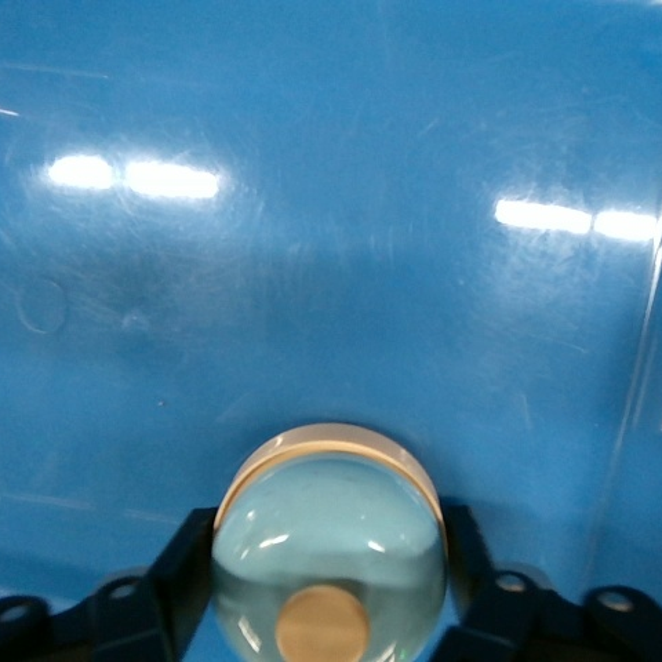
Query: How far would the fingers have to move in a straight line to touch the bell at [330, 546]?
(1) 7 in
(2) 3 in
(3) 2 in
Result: (3) 2 in
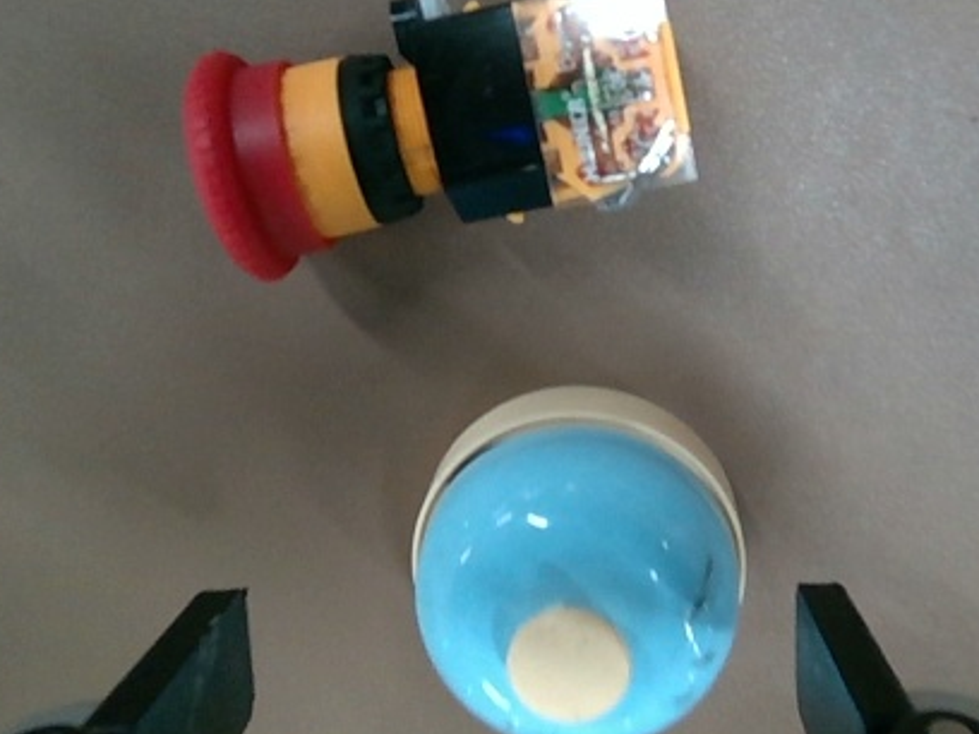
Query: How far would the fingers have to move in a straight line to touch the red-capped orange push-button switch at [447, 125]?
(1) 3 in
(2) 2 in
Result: (1) 3 in
